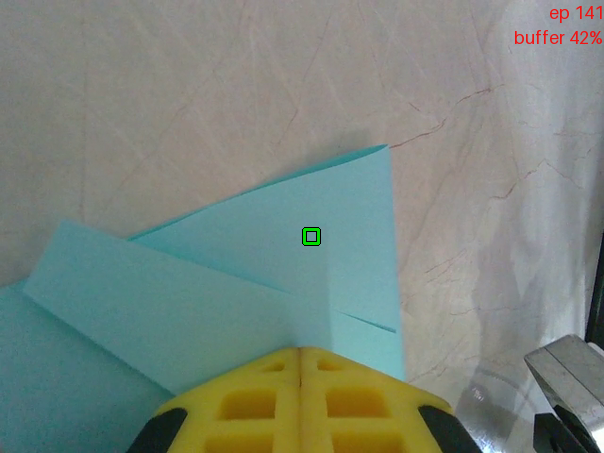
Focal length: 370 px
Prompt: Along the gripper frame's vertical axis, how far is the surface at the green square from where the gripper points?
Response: Up: 3.0 centimeters

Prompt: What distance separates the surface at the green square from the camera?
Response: 9.1 centimeters

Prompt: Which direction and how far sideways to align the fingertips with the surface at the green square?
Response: Right: 0.3 centimeters

